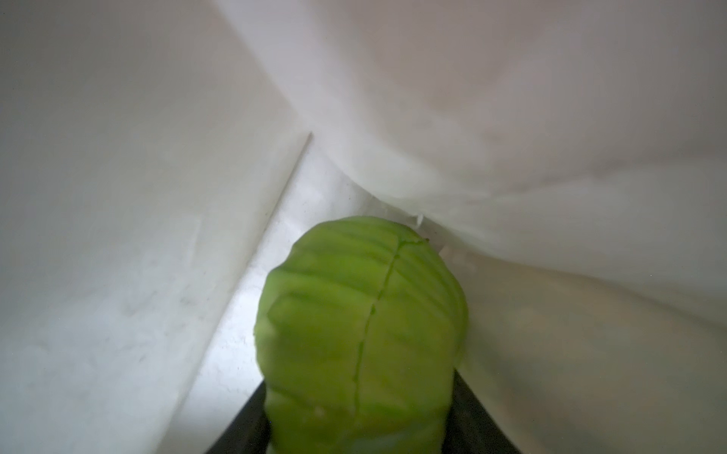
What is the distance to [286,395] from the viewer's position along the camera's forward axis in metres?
0.06

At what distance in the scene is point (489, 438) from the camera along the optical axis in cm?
5.9

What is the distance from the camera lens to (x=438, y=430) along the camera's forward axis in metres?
0.07

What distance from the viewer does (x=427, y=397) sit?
0.06 metres

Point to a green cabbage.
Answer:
(362, 314)

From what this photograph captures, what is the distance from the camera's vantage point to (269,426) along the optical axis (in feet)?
0.22
